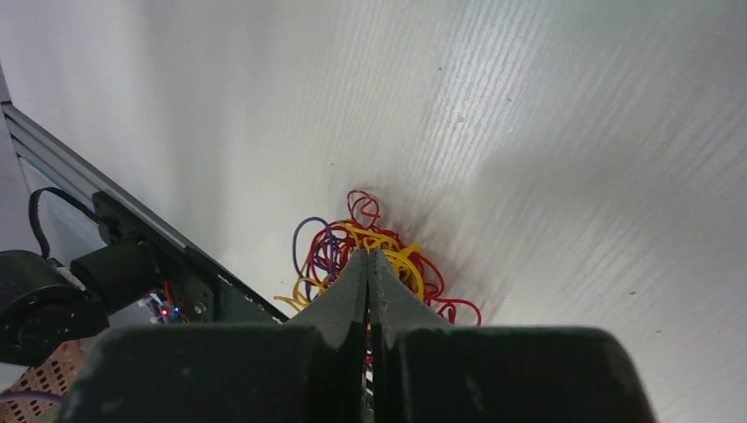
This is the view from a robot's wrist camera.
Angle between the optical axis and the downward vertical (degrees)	40
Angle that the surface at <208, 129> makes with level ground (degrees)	0
